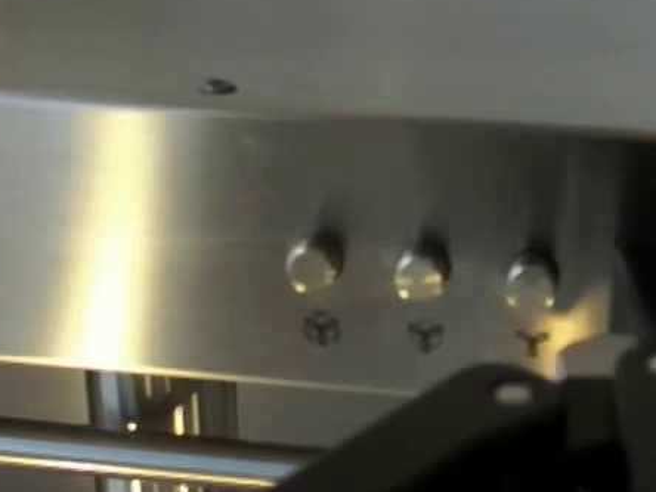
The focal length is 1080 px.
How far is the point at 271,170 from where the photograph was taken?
17.8 cm

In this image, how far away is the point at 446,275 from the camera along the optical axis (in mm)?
177

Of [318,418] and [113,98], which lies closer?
[113,98]

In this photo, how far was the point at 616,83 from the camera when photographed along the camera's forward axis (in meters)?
0.187

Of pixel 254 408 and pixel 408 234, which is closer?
pixel 408 234

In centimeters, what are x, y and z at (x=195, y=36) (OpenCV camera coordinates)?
(-2.6, -4.2, 22.1)

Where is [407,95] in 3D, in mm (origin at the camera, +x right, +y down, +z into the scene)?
(13, -25, 179)

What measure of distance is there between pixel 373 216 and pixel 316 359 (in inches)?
1.13

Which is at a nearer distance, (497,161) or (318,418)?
(497,161)

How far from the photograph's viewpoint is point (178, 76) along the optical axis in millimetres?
192

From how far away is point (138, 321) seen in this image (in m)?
0.194

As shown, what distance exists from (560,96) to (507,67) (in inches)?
0.85

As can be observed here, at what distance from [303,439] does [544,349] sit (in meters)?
0.066

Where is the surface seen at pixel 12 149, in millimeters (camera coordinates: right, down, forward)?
(-52, -16, 186)

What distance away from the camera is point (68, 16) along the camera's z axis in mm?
235

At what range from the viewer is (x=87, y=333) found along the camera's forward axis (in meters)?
0.197

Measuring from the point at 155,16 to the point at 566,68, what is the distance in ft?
0.299

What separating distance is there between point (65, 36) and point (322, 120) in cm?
7.3

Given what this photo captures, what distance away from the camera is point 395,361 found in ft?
0.611

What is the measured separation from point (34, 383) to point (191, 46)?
7.9cm

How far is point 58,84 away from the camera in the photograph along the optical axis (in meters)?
0.186
